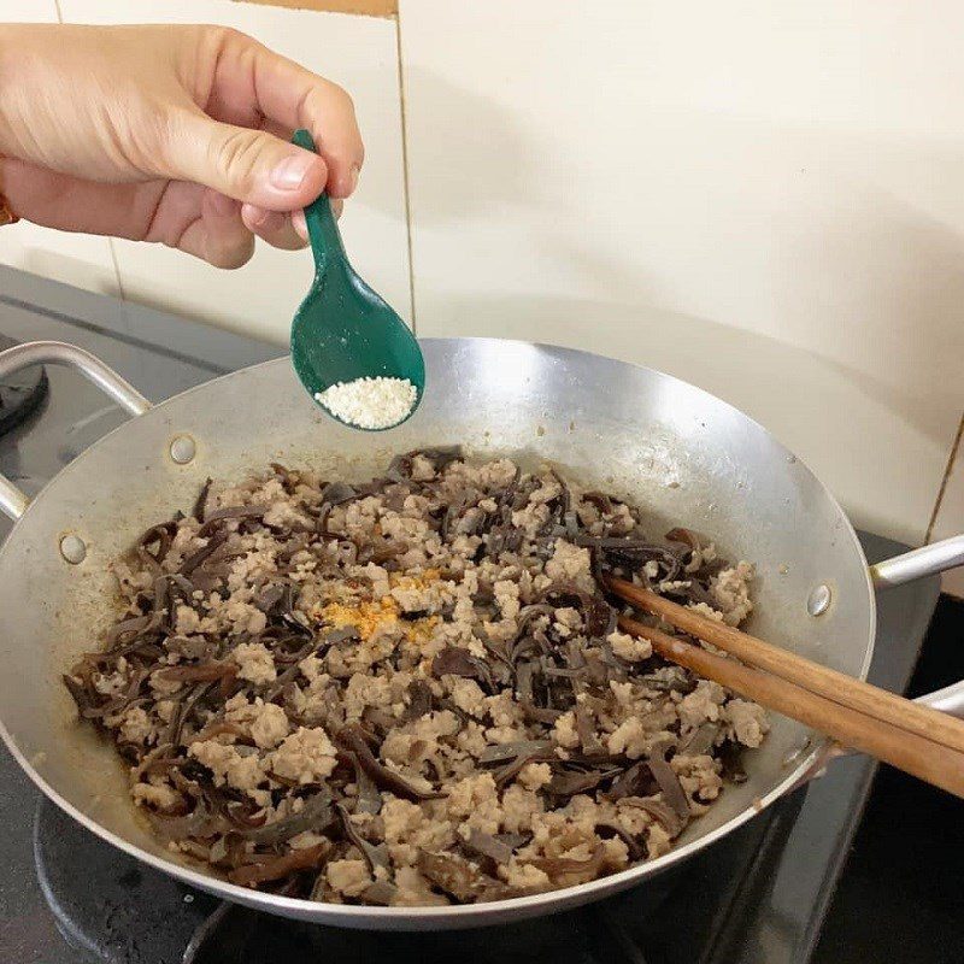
Find the depth of the green plastic spoon.
1: 437 millimetres
2: 144 millimetres
3: 251 millimetres
1: 437 millimetres

Determine the distance from the point at column 203, row 440 to the green plastic spoon near column 347, row 318.
1: 30 millimetres
2: 131 millimetres
3: 80 millimetres
4: 48 millimetres
3: 80 millimetres

How far does the camera sit from the point at column 201, row 50?
1: 797 millimetres
2: 1427 millimetres
3: 445 millimetres
4: 2554 millimetres
3: 445 millimetres

What is the depth value of the point at column 203, row 440?
1: 254 millimetres
2: 134 millimetres
3: 482 millimetres
3: 482 millimetres

Estimate the camera's range to the point at column 293, row 579.
1: 224 millimetres
2: 111 millimetres
3: 452 millimetres
3: 452 millimetres

I need to know: is the point at column 625, row 46 over 700 millimetres from the camera?
1: Yes
2: No
2: No

